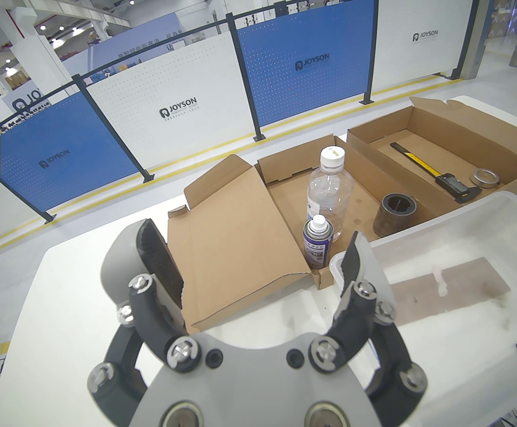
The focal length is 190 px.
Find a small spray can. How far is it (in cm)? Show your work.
Pixel: (318, 230)
Edge pixels: (304, 241), (331, 241)
Apparent size = 331 − 304 = 27 px
True size ≈ 4.0 cm
Depth = focal length × true size ÷ apparent size = 190 × 4.0 ÷ 27 = 28.1 cm
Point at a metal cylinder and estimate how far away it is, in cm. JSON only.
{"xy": [397, 208], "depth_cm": 32.6}
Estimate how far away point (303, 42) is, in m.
1.838
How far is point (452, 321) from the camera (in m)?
0.248
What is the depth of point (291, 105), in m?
2.266
